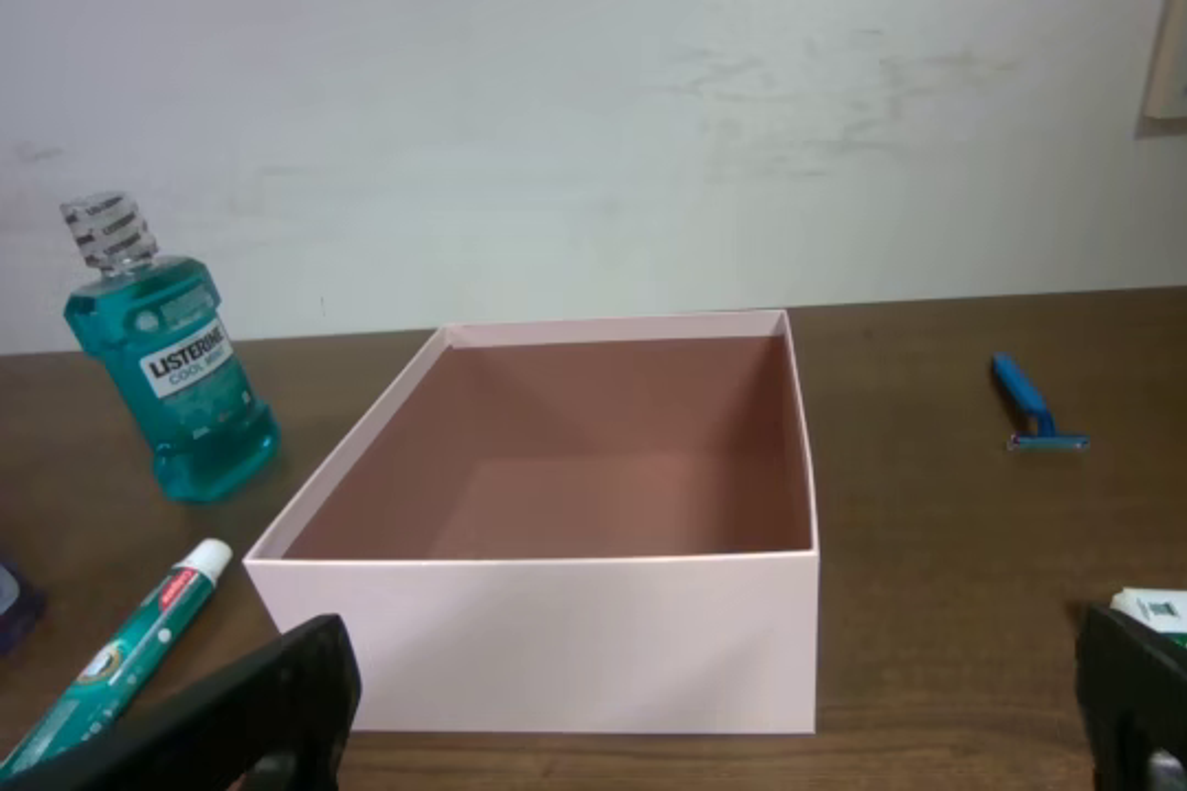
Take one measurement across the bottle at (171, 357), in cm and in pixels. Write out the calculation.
True size ≈ 17.8 cm
Edges: (83, 198), (241, 483)
Apparent size = √((241 − 83)² + (483 − 198)²) = 326 px
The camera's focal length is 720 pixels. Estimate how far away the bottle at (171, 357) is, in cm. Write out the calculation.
Distance = focal length × true size / apparent size = 720 × 17.8 / 326 = 39.3 cm
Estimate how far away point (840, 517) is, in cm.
37.8
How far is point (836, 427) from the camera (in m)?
0.453
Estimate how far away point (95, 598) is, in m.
0.363
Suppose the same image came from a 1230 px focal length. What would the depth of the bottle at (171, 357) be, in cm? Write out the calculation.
Distance = focal length × true size / apparent size = 1230 × 17.8 / 326 = 67.2 cm
